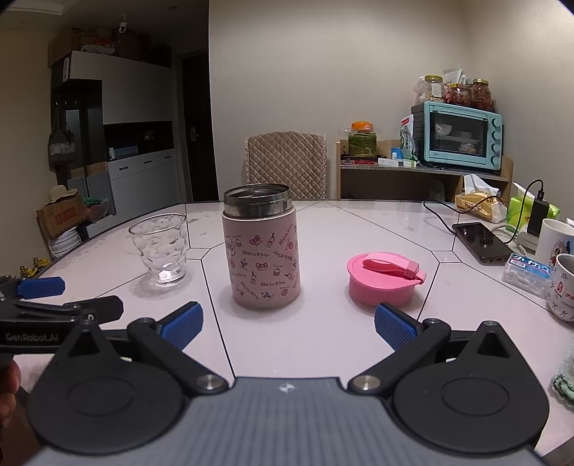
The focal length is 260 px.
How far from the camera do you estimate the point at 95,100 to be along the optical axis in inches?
67.62

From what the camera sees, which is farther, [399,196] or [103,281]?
[399,196]

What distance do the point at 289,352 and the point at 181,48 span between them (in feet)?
11.567

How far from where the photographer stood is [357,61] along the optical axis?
1.183 meters

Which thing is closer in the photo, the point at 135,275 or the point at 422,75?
the point at 135,275

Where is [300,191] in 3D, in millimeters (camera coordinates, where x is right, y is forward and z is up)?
(63, 1368, 255)

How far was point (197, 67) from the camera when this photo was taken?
8.588ft

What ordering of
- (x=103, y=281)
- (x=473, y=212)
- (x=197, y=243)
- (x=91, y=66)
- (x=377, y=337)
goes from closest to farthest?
1. (x=377, y=337)
2. (x=103, y=281)
3. (x=197, y=243)
4. (x=473, y=212)
5. (x=91, y=66)

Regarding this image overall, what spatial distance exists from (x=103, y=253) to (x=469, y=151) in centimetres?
144.4

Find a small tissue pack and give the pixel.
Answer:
(526, 274)

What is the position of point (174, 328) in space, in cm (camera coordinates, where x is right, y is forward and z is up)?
(-4.7, 10.0, -3.6)

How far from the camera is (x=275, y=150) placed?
4.348 feet

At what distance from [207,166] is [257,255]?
10.056 ft

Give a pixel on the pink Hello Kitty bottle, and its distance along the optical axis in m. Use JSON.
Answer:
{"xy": [260, 251], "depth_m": 0.272}

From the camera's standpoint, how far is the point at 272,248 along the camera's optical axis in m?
0.273

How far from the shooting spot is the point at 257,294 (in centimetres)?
29.2

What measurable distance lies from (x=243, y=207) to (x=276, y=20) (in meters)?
1.531

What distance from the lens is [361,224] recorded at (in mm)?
557

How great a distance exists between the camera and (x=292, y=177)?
4.428 feet
